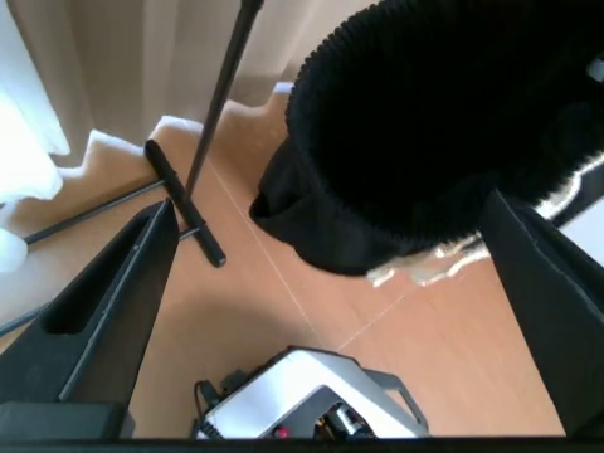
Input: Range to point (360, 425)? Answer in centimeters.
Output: 93.8cm.
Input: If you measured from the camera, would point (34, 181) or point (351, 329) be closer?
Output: Point (34, 181).
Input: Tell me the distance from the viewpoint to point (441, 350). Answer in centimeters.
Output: 133.6cm.
